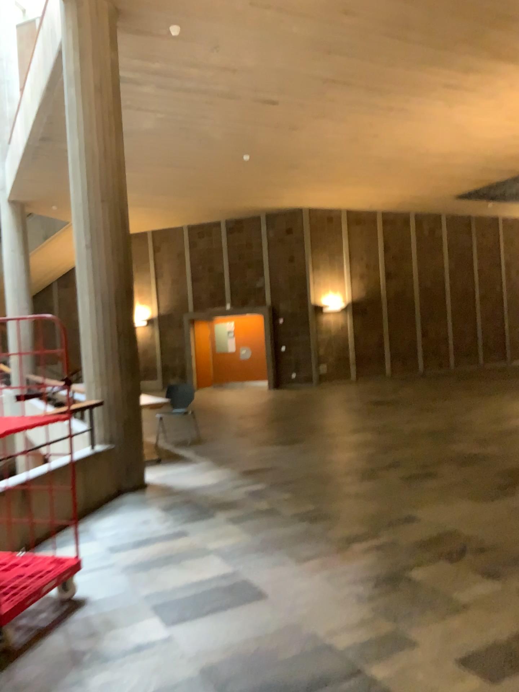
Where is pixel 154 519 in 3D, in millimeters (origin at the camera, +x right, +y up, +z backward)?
(-851, -1399, -4668)

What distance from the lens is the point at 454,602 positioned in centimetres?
303

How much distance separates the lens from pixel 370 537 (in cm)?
403

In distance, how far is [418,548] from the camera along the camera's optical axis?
378 centimetres

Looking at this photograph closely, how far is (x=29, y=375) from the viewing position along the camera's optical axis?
3.54 meters

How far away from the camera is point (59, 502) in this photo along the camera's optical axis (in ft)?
11.4

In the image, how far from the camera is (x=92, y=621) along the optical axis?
3.06 m

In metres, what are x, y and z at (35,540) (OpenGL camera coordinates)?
(-1.56, -1.36, -4.03)

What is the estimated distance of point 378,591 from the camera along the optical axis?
3.20 metres

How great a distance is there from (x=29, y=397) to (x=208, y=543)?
160 cm

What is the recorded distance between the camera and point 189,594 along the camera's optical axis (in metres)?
3.30

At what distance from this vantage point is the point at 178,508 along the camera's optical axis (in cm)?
493

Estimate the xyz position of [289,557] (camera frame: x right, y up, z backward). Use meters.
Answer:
(0.19, -1.38, -3.78)

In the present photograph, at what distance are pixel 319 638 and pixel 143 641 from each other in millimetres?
847
